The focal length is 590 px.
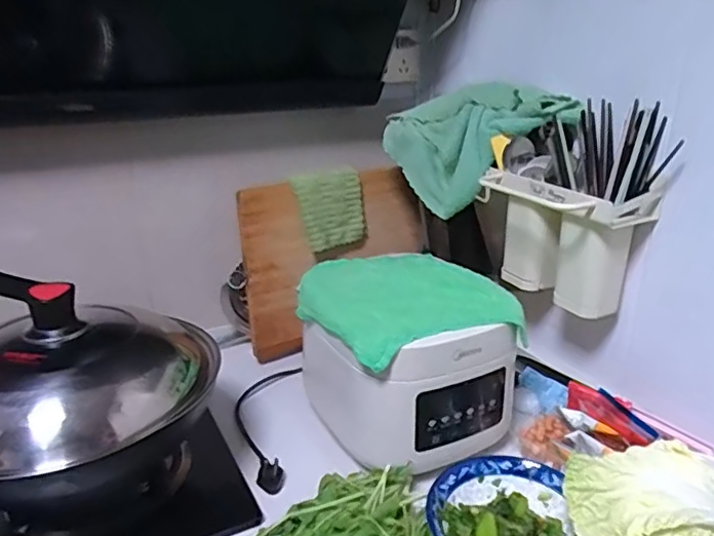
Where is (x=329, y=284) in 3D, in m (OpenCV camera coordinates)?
(-0.035, 0.022, 0.750)

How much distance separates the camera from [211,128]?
0.924 metres

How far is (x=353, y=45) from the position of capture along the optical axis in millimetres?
1212

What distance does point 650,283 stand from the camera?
73.1cm

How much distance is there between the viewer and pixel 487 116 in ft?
2.707

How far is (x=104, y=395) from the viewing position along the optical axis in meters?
0.579

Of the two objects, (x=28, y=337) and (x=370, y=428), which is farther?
(x=370, y=428)

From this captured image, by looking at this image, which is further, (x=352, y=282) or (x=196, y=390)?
(x=352, y=282)

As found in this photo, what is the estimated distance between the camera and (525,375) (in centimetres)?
88.6

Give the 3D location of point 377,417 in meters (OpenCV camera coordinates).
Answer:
(0.023, 0.174, 0.685)

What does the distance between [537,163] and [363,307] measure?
31.3 cm

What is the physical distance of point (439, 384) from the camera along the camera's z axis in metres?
0.656

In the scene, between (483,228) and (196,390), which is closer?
(196,390)

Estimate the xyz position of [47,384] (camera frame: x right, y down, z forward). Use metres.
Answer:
(-0.286, 0.108, 0.545)

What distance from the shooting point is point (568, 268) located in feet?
2.434

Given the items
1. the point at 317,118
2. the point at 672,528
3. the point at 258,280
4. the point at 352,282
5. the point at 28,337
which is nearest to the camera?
the point at 672,528

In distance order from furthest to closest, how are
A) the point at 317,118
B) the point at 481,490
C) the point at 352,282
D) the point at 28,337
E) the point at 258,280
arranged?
the point at 317,118, the point at 258,280, the point at 352,282, the point at 481,490, the point at 28,337

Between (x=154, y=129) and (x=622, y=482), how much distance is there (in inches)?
29.17

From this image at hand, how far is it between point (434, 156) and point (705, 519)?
1.883 feet

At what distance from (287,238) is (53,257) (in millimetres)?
396

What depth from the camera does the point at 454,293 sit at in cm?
71.6

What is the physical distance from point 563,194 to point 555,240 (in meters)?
0.082

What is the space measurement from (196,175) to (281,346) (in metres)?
0.312
